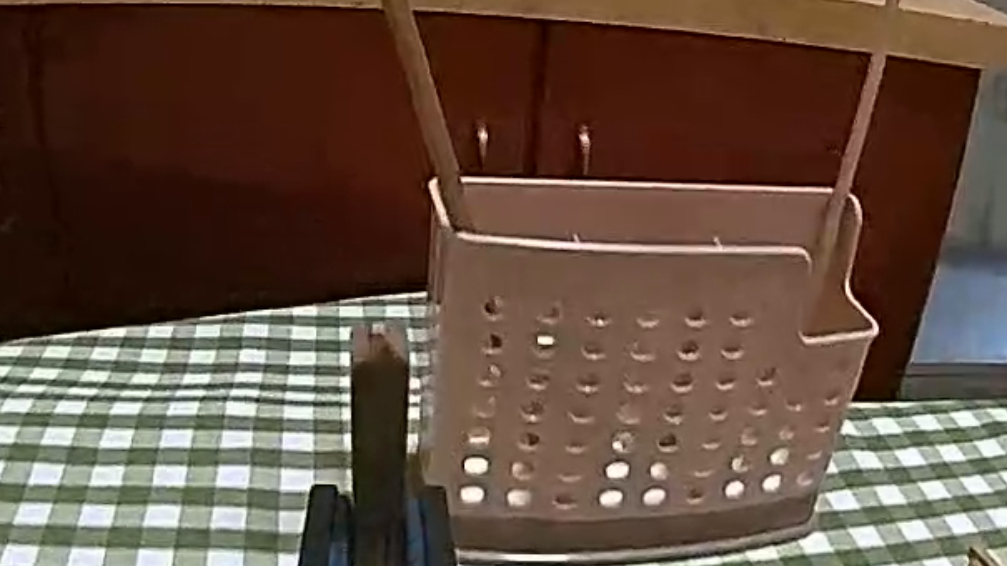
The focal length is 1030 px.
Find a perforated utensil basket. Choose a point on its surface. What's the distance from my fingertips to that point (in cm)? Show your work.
Where the fingertips would meet: at (375, 534), depth ≈ 13.1 cm
Perforated utensil basket: at (643, 375), depth ≈ 37.4 cm
Forward = object depth - fingertip depth = 37.4 - 13.1 = 24.3 cm
Right of the fingertips ≈ 10.0 cm
Down from the fingertips ≈ 0.6 cm
Total distance = sqrt(forward^2 + right^2 + down^2) = sqrt(24.3^2 + 10.0^2 + 0.6^2) = 26.3 cm
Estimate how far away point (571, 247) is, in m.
0.35
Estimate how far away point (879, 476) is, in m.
0.47
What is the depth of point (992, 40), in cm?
67.5
